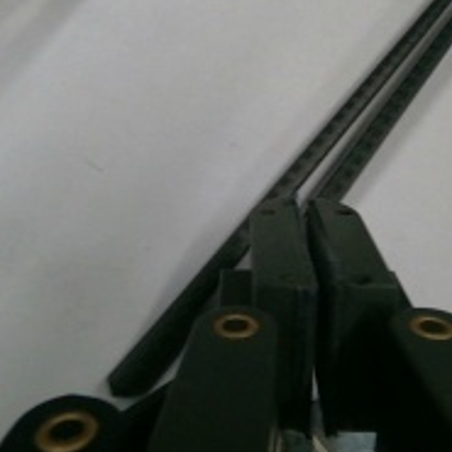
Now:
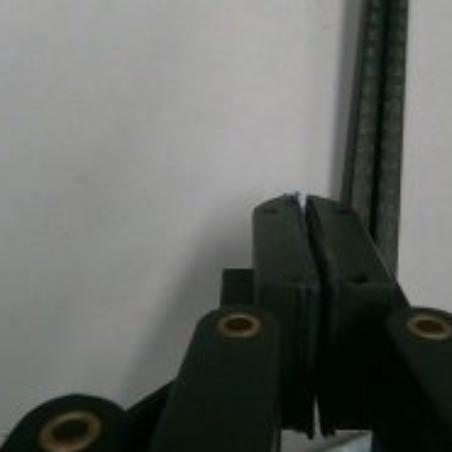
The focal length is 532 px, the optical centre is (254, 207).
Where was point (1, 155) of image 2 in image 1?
[173, 120]
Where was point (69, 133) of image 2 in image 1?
[226, 109]
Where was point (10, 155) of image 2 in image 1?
[181, 120]
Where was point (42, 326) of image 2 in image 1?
[197, 247]
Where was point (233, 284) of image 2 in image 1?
on the gripper
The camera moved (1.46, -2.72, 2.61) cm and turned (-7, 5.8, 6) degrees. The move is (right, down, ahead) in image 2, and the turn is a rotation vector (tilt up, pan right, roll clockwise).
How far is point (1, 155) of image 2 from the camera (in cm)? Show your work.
Match in image 1: (173, 120)
Lens distortion: small
Without the rotation = (173, 120) rotated by (7, -5.8, -6) degrees = (101, 61)
Parallax in x = 101 − 1 = 100 px
Pixels from centre = 101 − 254 = -153 px
Depth = (focal length × move right − pixels from centre × move ahead) / parallax = (532 × 1.46 − (-153) × 2.61) / 100 = (776.72 − (-399.33)) / 100 = 1176.05 / 100 = 11.8 cm
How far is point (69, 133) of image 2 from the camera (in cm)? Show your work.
Match in image 1: (226, 109)
Lens distortion: small
Without the rotation = (226, 109) rotated by (7, -5.8, -6) degrees = (156, 45)
Parallax in y = 45 − 133 = -88 px
Pixels from centre = 45 − 207 = -162 px
Depth = (focal length × move down − pixels from centre × move ahead) / parallax = (532 × (-2.72) − (-162) × 2.61) / (-88) = (-1447.04 − (-422.82)) / (-88) = -1024.22 / (-88) = 11.6 cm
